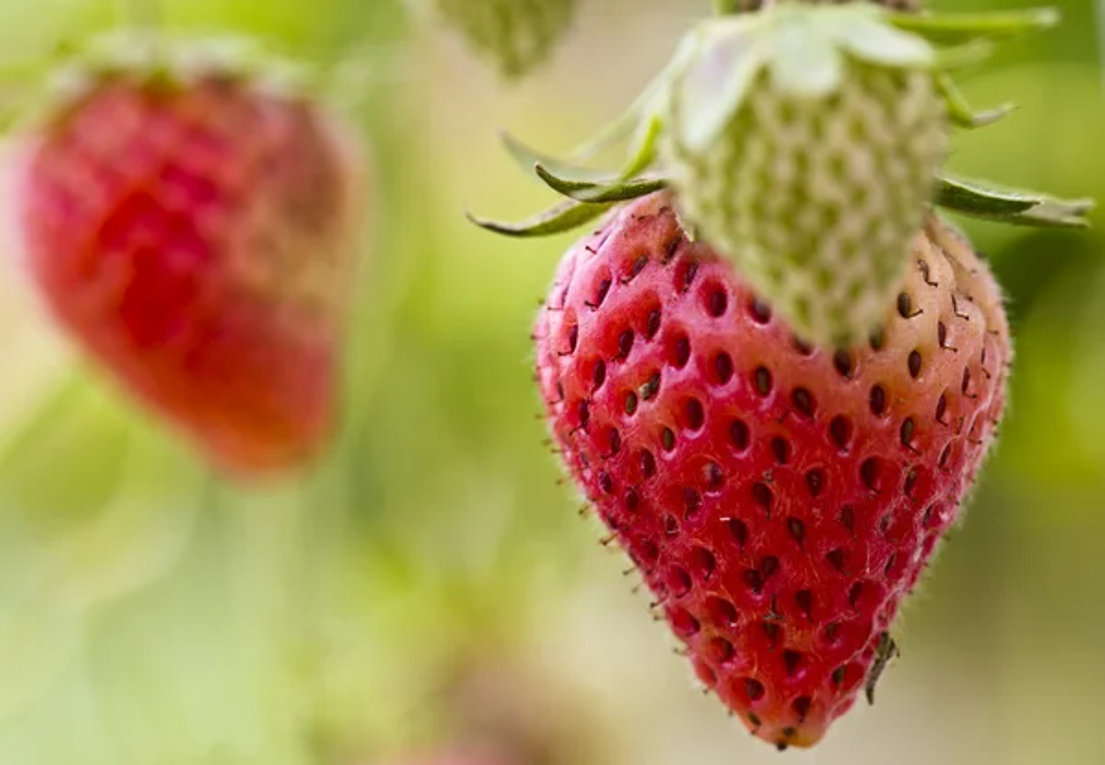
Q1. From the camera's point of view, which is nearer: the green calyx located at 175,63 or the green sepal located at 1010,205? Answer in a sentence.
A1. Between the green calyx located at 175,63 and the green sepal located at 1010,205, the one that comes first in depth is the green sepal.

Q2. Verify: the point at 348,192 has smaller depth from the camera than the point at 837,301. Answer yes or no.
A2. No.

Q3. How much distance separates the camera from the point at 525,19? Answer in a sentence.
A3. The z-distance from the camera to the point at 525,19 is 8.0 inches.

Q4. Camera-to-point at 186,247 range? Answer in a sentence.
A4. Along the camera's viewing axis, the point at 186,247 is 10.4 inches out.

